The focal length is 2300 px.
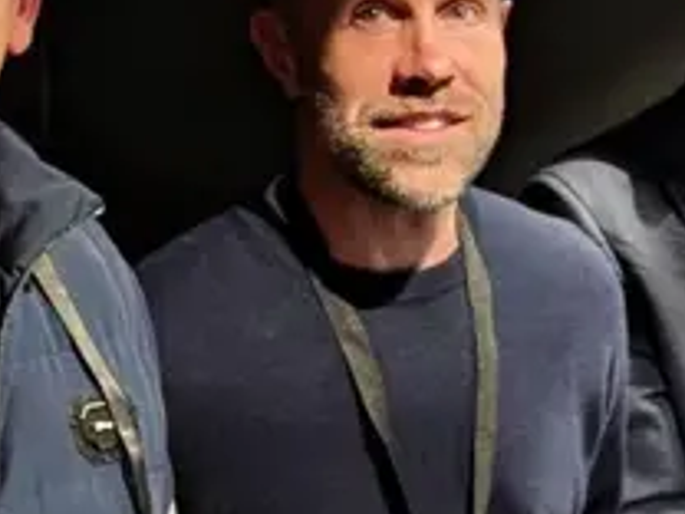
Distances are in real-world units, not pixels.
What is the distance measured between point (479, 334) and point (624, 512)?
267 mm

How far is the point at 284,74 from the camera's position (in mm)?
2167

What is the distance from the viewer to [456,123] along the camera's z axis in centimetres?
208

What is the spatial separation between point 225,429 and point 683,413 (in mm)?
508

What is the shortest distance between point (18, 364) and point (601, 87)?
1395 millimetres

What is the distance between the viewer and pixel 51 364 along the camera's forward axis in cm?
167

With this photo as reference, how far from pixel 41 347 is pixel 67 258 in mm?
113

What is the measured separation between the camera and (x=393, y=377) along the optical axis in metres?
2.04

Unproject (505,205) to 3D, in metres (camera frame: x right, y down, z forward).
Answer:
(0.16, -0.05, 2.24)

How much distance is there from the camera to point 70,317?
171 cm

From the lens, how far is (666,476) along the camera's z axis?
7.37ft

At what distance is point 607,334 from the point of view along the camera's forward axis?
2.18 m

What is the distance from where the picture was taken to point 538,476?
207 centimetres

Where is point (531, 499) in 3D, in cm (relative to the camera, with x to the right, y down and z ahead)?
(17, 22, 206)

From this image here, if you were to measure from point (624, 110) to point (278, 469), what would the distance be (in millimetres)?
1055

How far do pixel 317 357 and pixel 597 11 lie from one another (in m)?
1.01

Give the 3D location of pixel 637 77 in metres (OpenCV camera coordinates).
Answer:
(0.37, -0.23, 2.89)

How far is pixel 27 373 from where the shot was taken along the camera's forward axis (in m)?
1.65
